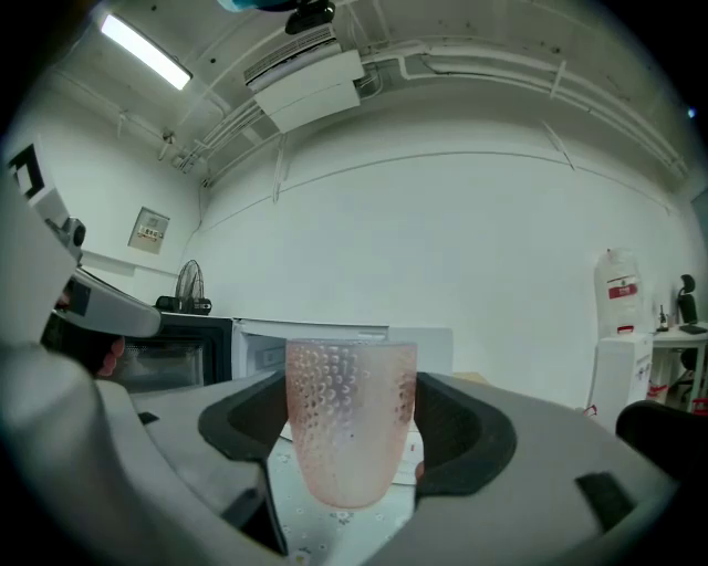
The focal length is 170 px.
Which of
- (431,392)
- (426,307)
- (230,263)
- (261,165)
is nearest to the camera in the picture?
(431,392)

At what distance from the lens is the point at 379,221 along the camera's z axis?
0.950 meters

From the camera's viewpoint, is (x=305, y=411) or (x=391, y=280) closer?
(x=305, y=411)

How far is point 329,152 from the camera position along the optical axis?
1.251 m

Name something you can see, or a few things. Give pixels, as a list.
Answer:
- water dispenser [620,332]

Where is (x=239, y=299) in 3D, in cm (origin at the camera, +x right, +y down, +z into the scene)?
(-94.8, 8.7, 123.8)

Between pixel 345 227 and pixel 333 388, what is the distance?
105.0 cm

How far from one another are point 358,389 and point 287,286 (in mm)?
1116

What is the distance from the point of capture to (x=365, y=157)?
109.8cm

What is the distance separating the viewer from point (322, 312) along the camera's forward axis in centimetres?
95.9

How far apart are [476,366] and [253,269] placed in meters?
1.601

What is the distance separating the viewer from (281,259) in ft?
3.772

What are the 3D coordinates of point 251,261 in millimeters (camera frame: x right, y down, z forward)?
(-851, -228, 1268)

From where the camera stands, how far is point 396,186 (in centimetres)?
96.1

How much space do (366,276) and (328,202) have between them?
639 millimetres

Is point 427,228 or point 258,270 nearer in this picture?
point 427,228

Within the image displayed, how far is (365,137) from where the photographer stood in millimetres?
1154

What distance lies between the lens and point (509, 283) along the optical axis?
2.159 feet
